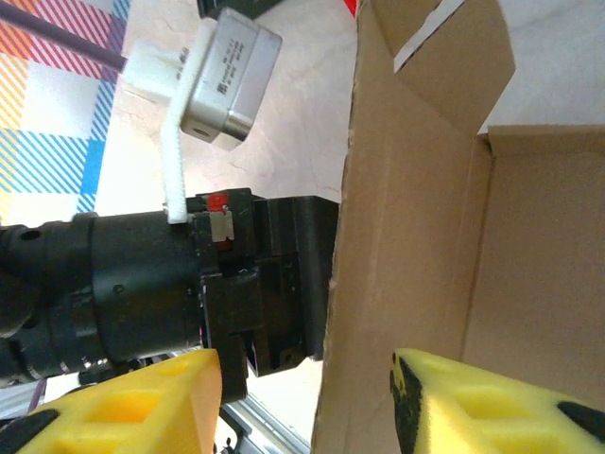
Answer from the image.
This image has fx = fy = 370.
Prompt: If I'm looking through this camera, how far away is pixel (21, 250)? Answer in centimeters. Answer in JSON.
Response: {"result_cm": 11.7}

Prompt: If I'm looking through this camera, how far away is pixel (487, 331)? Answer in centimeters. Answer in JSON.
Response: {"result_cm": 25.8}

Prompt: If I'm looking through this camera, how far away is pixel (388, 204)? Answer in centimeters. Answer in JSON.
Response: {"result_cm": 12.0}

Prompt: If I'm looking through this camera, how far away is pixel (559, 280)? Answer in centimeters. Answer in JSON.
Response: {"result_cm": 23.4}

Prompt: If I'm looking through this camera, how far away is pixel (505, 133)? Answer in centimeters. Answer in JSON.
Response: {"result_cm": 23.5}

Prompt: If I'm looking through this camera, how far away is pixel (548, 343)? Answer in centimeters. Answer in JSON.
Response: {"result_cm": 23.9}

